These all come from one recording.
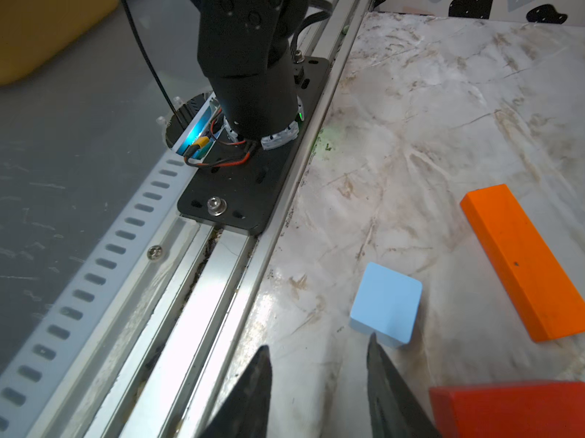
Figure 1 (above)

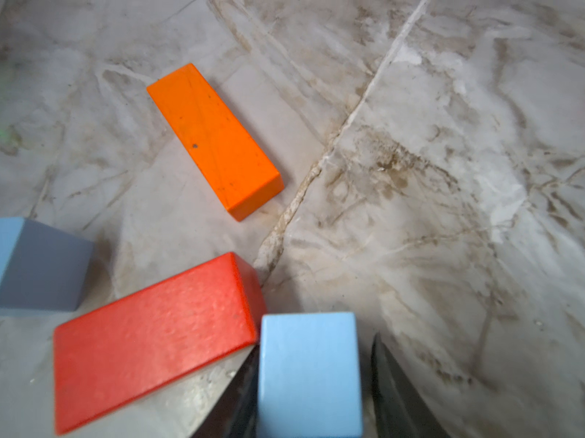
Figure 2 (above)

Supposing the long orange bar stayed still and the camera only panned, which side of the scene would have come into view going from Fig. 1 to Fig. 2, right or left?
right
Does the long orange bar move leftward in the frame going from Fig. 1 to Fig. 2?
yes
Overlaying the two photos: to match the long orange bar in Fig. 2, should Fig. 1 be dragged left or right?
left
